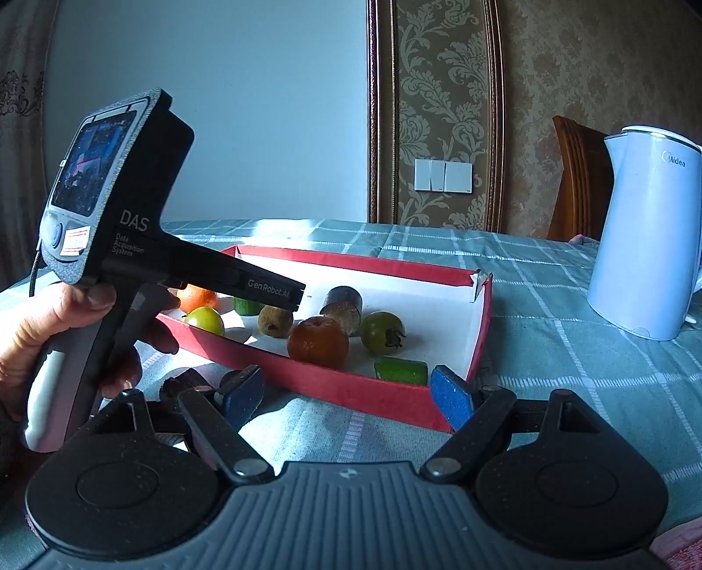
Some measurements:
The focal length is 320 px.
- the spot at (241, 266) depth from viewpoint: 157 millimetres
- more distant of the spot at (264, 322) / the spot at (175, 50): the spot at (175, 50)
- farther from viewpoint the spot at (499, 264) vs the spot at (274, 192): the spot at (274, 192)
- depth of the spot at (402, 48): 716 millimetres
- the spot at (418, 97) range from camera: 776 millimetres
- spatial distance the spot at (418, 97) to the spot at (402, 48): 154 millimetres
- real distance the spot at (499, 264) to the spot at (241, 266): 411 millimetres
- the spot at (175, 50) distance from the spot at (274, 192): 623 millimetres
